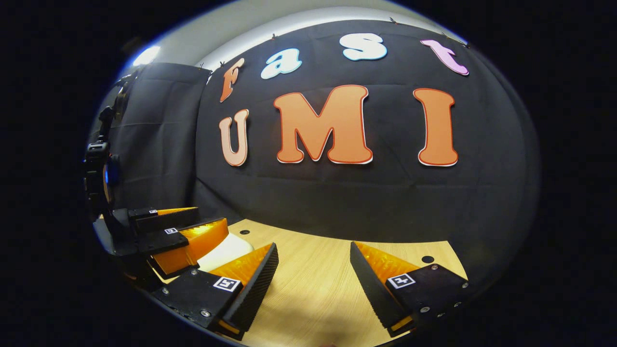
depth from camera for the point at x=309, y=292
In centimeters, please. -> 33.2 centimeters.
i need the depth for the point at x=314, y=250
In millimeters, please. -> Approximately 558 millimeters.
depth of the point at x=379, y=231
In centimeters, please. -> That's 53.2 centimeters.
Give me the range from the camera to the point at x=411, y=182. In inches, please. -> Its depth is about 16.8 inches.
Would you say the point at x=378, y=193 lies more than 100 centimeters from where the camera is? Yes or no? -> No.
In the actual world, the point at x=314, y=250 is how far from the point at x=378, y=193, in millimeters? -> The distance is about 351 millimeters.
